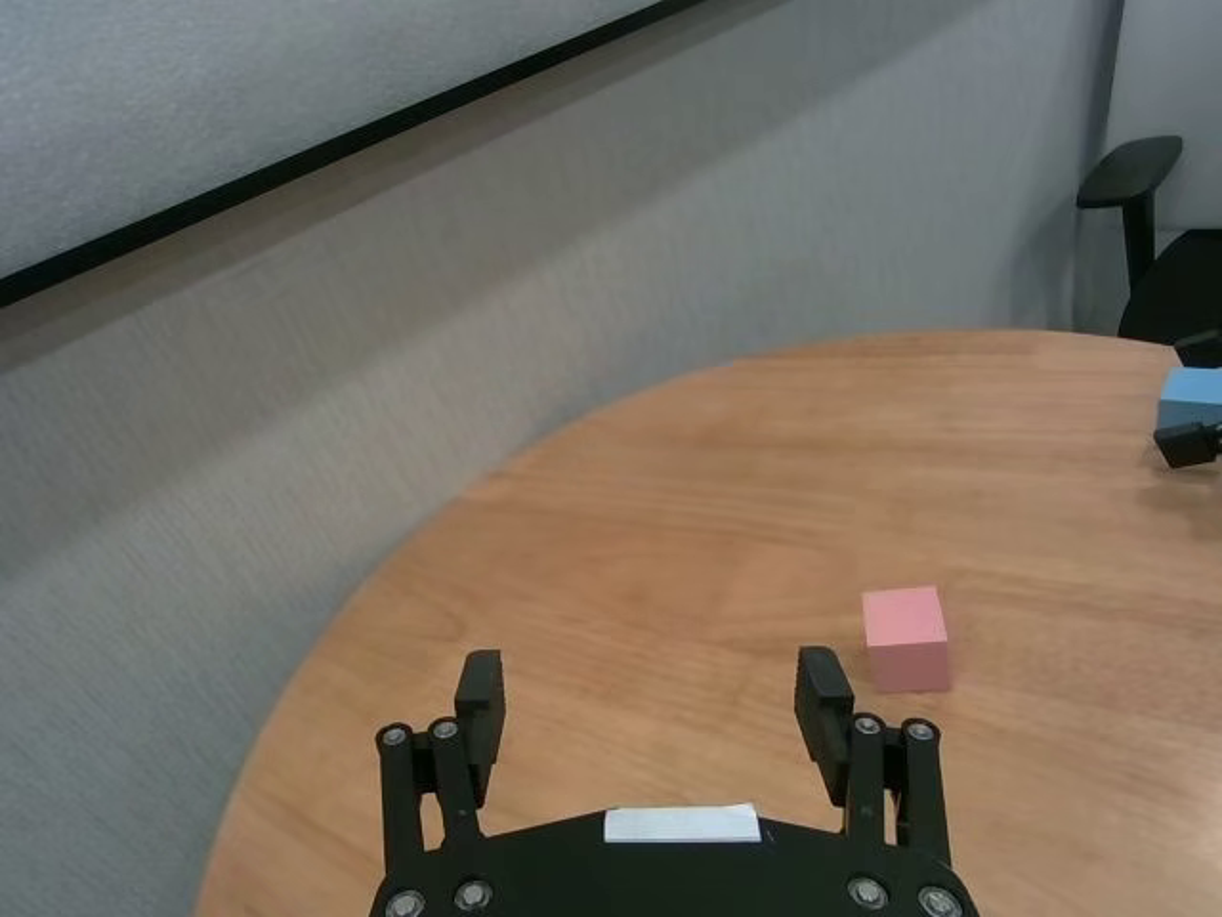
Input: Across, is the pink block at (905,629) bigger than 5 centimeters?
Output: No
